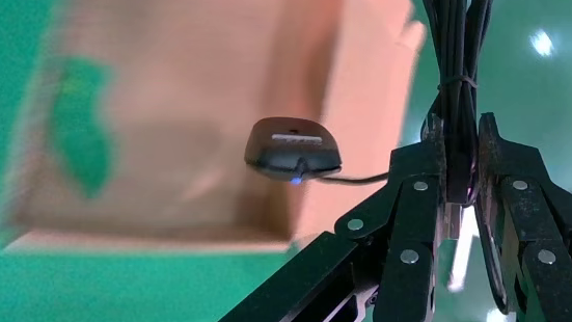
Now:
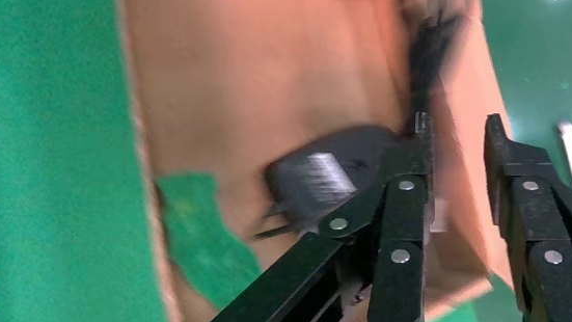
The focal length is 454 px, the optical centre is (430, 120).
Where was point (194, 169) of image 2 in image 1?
[92, 68]
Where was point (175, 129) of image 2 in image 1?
[91, 30]
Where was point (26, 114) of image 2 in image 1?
out of view
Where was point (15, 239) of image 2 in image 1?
out of view
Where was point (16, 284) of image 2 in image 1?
out of view
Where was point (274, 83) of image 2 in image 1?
[196, 28]
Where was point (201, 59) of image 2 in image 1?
out of view
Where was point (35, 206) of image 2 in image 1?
out of view
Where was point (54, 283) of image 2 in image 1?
out of view
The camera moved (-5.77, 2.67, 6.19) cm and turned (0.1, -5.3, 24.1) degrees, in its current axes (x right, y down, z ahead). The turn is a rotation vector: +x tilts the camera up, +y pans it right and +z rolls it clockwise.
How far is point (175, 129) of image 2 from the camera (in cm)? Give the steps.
Same point in image 1: (91, 30)
Lens distortion: small
With the camera's turn undone = (91, 30) rotated by (-0.1, 5.3, -24.1) degrees = (145, 165)
Shift in y = 165 - 129 = 36 px
Pixels from centre = 165 - 120 = 45 px
Depth = (focal length · move down - pixels from centre · move ahead) / shift = (454 · 2.67 - 45 · 6.19) / 36 = (1212.18 - 278.55) / 36 = 933.63 / 36 = 25.9 cm
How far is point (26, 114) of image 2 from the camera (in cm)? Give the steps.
Same point in image 1: out of view, so can't triangulate
Depth by eye ≈ 22.0 cm
